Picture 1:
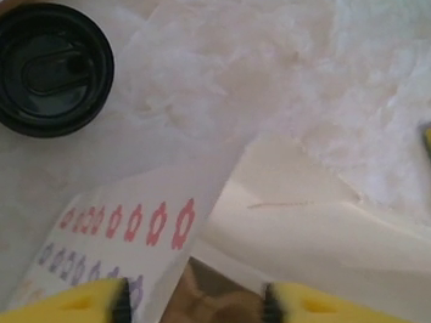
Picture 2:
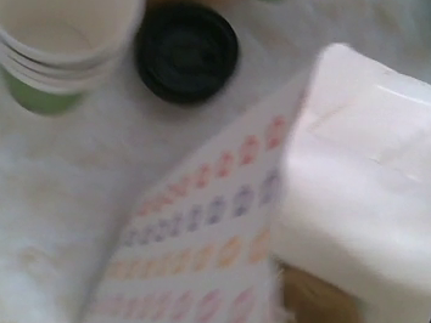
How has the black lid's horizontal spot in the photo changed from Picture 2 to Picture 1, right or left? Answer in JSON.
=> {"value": "left"}
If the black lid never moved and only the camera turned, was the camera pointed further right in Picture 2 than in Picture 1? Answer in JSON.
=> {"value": "no"}
